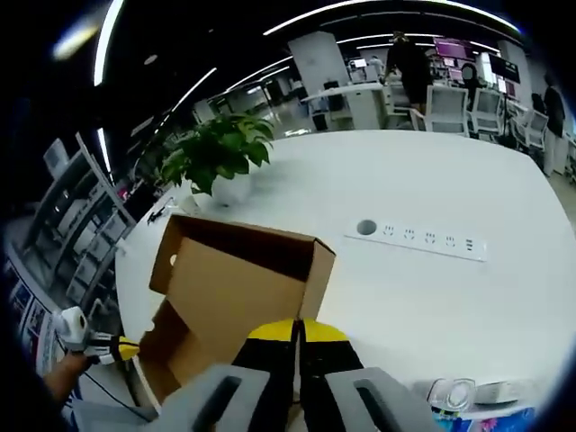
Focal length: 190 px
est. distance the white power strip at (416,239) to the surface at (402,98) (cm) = 272.3
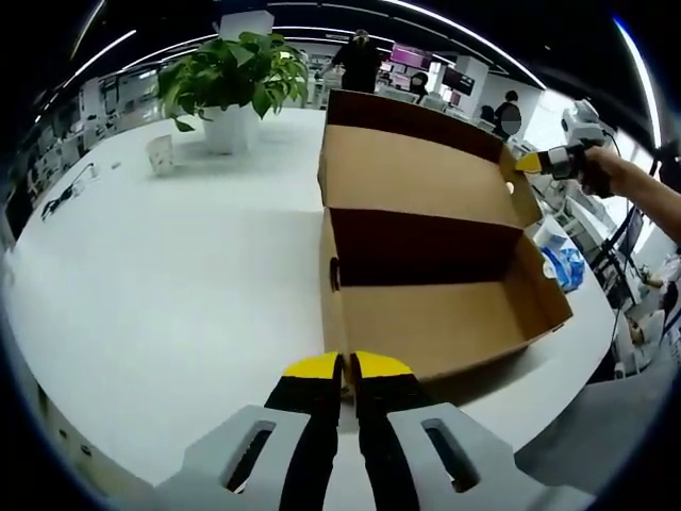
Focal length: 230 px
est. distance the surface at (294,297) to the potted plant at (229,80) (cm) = 40.2
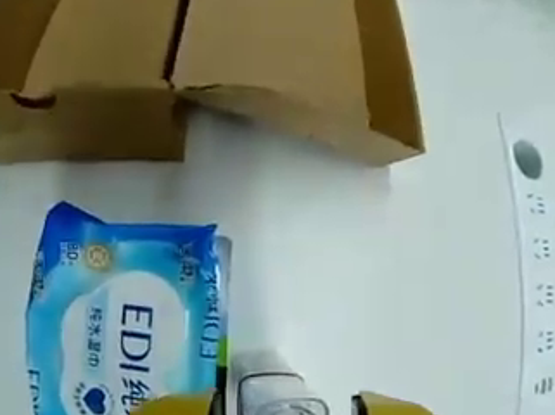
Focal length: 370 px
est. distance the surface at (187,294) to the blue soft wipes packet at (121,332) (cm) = 4.3
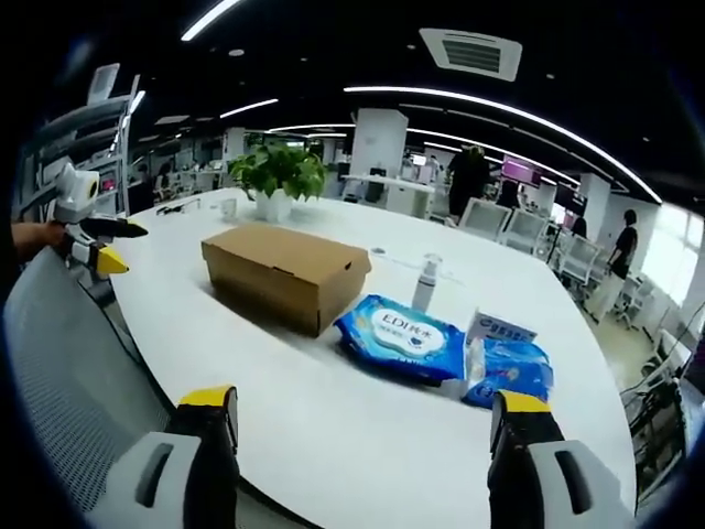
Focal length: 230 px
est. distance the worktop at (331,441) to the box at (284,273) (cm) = 21.5
